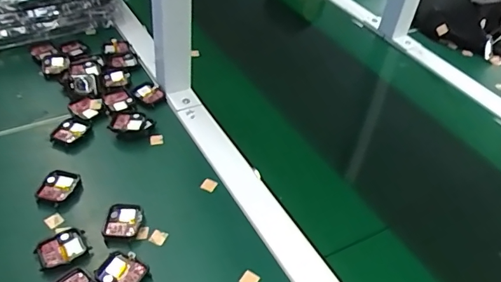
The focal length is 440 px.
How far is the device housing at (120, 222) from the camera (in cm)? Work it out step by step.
Endpoints: (104, 225), (142, 224)
Physical size ≈ 4.1 cm
Size in the image = √((142 - 104)² + (225 - 224)²) = 38 px
Depth = focal length × physical size / size in the image = 440 × 4.1 / 38 = 47.5 cm
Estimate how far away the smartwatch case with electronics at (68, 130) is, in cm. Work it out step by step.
Endpoints: (52, 141), (80, 119)
Physical size ≈ 4.5 cm
Size in the image = √((80 - 52)² + (141 - 119)²) = 36 px
Depth = focal length × physical size / size in the image = 440 × 4.5 / 36 = 55.0 cm
